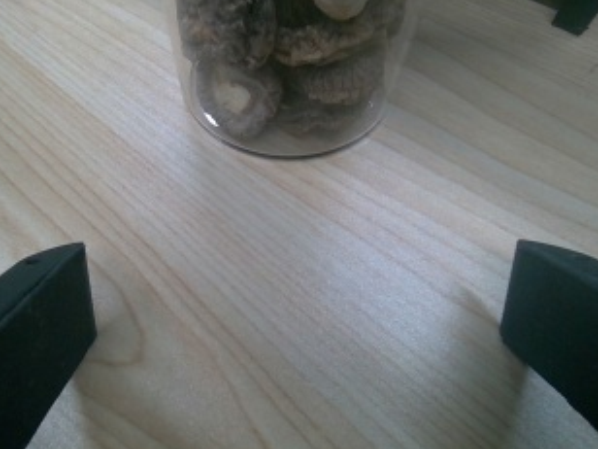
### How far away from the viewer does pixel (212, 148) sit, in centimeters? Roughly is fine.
12 cm

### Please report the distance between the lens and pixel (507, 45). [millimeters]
145 mm

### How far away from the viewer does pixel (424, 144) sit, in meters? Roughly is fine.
0.12 m

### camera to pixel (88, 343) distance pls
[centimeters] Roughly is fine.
8 cm

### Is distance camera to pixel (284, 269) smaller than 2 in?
nope

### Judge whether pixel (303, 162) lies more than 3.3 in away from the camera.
yep

